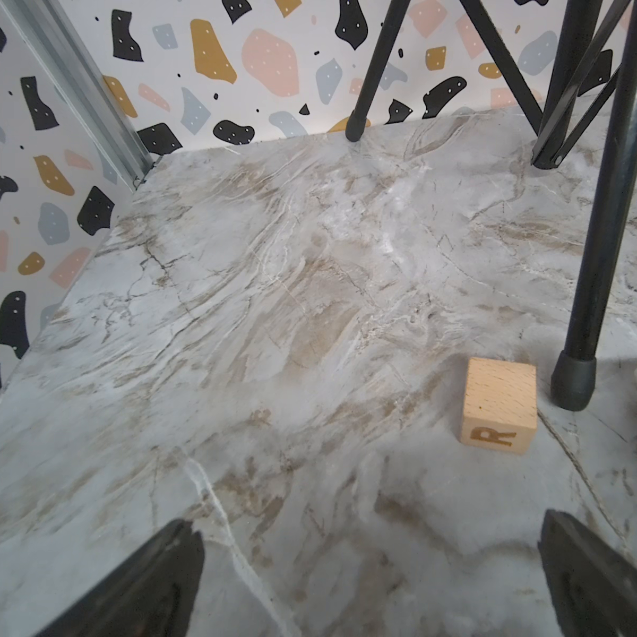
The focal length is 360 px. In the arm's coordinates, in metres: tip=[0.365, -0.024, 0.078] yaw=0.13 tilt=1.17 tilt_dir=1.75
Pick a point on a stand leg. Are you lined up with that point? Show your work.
Stand leg: at (573, 381)
Going straight down, the gripper lands at: (391, 575)
Offset right in the image ≈ 0.087 m
Offset up in the image ≈ 0.064 m
Image right, in the arm's axes = (cos(yaw), sin(yaw)) = (cos(0.13), sin(0.13)) = (0.992, 0.130)
Image up, in the arm's axes = (-sin(yaw), cos(yaw)) = (-0.130, 0.992)
Move = offset right · image right + offset up · image up = 0.087 · (0.992, 0.130) + 0.064 · (-0.130, 0.992) = (0.078, 0.075) m
Goal = tip + move = (0.365, -0.024) + (0.078, 0.075) = (0.443, 0.051) m
Length of the move = √(0.078² + 0.075²) = 0.108 m
Lined up (within 0.02 m)? 0.108 ≥ 0.02, so no
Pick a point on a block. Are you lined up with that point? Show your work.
Block: at (499, 412)
Going straight down, the gripper lands at: (391, 575)
Offset right in the image ≈ 0.051 m
Offset up in the image ≈ 0.050 m
Image right, in the arm's axes = (cos(yaw), sin(yaw)) = (cos(0.13), sin(0.13)) = (0.992, 0.130)
Image up, in the arm's axes = (-sin(yaw), cos(yaw)) = (-0.130, 0.992)
Move = offset right · image right + offset up · image up = 0.051 · (0.992, 0.130) + 0.050 · (-0.130, 0.992) = (0.044, 0.056) m
Goal = tip + move = (0.365, -0.024) + (0.044, 0.056) = (0.409, 0.032) m
Length of the move = √(0.044² + 0.056²) = 0.071 m
Lined up (within 0.02 m)? 0.071 ≥ 0.02, so no
